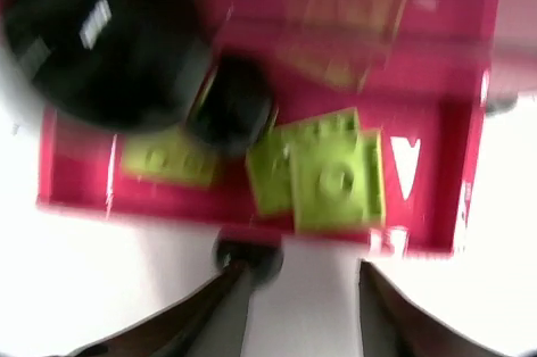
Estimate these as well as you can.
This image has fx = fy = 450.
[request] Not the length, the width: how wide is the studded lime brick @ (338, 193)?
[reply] 3.3 cm.
